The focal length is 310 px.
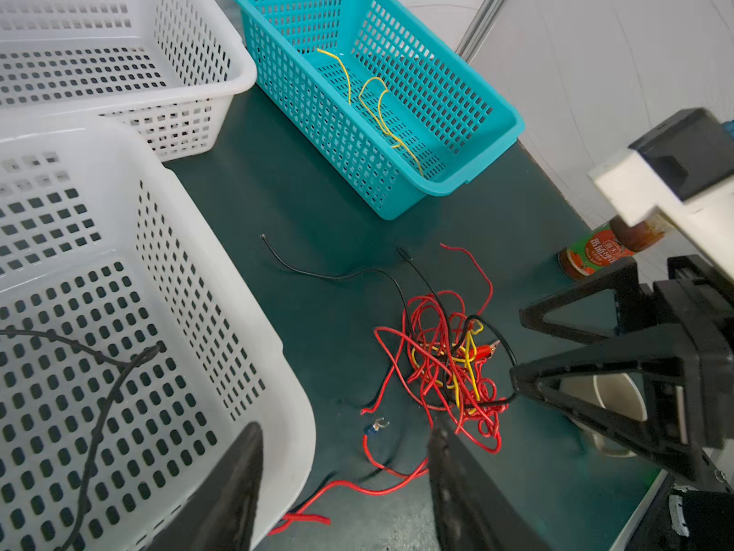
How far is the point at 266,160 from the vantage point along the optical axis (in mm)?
370

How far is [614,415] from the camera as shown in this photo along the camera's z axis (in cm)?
17.3

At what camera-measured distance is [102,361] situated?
22.1cm

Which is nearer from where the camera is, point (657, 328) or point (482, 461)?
point (657, 328)

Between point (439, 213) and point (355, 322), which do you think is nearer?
point (355, 322)

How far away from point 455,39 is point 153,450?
2.793 ft

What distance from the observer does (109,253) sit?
25.1 cm

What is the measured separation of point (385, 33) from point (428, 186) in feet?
1.100

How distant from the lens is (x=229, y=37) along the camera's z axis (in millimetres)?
282

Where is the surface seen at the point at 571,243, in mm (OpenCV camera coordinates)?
(333, -50, 534)

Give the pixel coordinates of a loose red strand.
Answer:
(376, 492)

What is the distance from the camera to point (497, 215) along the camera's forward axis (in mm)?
496

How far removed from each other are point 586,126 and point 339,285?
22.37 inches

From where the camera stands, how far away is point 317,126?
36.9cm

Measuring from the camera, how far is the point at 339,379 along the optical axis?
0.958 ft

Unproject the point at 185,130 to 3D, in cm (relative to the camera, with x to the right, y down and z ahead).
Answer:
(-17.5, -13.1, 28.0)

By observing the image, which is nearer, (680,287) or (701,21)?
(680,287)

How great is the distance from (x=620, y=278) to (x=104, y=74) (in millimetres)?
528

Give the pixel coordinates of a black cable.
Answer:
[108,402]
